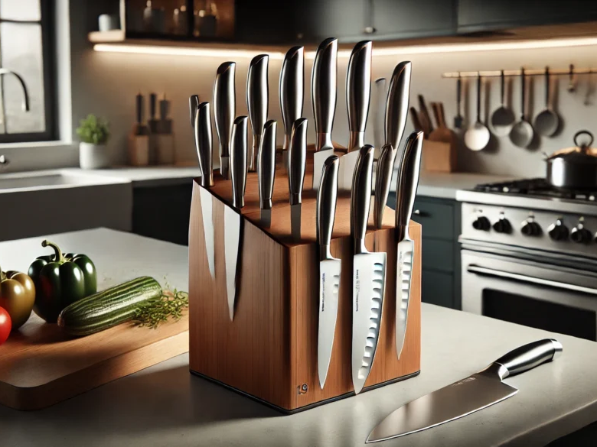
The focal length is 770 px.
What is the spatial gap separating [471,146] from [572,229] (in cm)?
118

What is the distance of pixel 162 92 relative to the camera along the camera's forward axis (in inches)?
173

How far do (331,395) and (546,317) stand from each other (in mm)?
2123

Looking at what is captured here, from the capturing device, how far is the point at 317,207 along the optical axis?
899 mm

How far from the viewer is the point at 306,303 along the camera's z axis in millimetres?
924

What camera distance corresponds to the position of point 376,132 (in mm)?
1063

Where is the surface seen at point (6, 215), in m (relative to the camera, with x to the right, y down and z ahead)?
(-1.18, -0.03, 3.12)

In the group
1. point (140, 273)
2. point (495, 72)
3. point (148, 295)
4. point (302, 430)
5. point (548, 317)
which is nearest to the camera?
point (302, 430)

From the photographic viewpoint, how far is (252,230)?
0.95 meters

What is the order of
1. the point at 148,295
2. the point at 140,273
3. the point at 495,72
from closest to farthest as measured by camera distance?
the point at 148,295 < the point at 140,273 < the point at 495,72

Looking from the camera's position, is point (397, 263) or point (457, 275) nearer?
point (397, 263)

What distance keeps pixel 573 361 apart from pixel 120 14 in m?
3.33

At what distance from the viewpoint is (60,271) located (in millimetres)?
1251

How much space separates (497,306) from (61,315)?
88.1 inches

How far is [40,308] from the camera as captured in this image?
1.23m

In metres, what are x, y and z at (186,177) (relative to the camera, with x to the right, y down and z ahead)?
(-0.54, -0.22, 3.73)

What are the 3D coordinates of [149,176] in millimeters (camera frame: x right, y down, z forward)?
(-706, -222, 3672)

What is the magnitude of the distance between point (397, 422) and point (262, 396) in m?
0.17

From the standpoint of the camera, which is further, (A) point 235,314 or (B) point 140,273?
(B) point 140,273

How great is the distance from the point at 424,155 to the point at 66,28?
6.39 ft

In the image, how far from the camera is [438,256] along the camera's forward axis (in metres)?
3.29

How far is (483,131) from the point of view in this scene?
150 inches

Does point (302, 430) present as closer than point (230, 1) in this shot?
Yes
